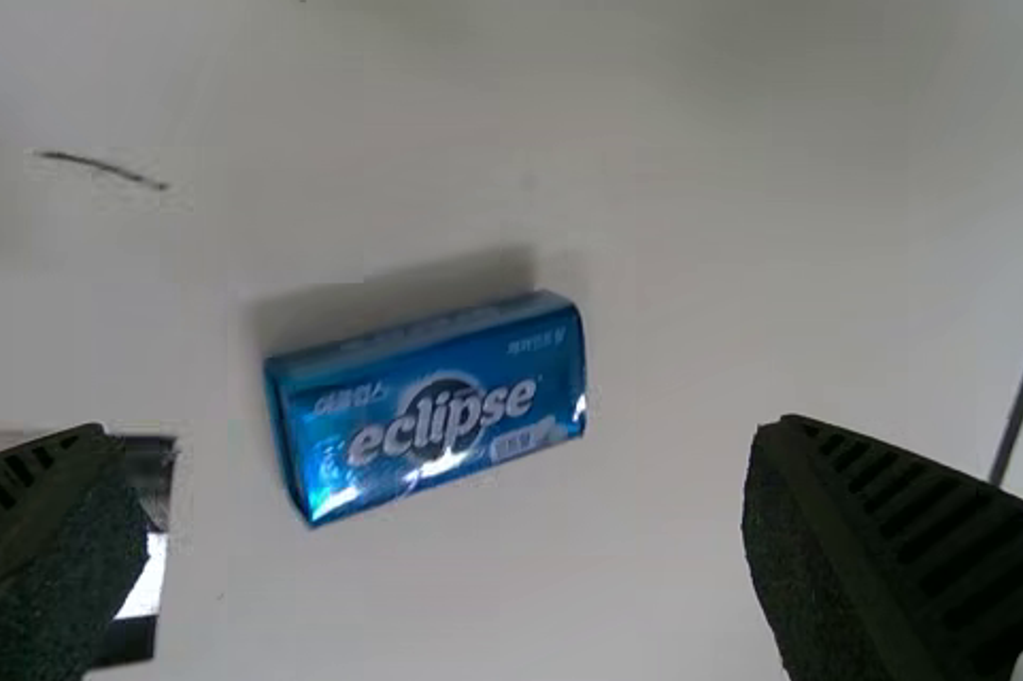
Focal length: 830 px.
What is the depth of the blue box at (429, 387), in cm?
18.7
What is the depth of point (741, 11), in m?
0.217
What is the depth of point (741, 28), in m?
0.219
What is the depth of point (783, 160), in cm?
24.2
